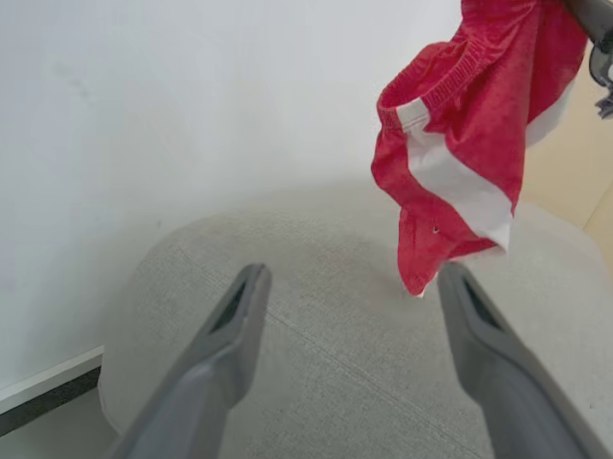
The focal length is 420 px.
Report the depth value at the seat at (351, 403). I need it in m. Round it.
0.33
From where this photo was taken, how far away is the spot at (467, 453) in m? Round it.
0.30
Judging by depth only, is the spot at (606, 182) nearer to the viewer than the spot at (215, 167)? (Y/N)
N.
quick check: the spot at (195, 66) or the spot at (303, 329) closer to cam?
spot at (303, 329)
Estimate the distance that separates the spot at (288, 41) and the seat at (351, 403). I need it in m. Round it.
0.53
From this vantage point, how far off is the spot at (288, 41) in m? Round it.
0.64
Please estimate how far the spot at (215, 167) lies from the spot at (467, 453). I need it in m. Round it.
0.50
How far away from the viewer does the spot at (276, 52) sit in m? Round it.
0.63
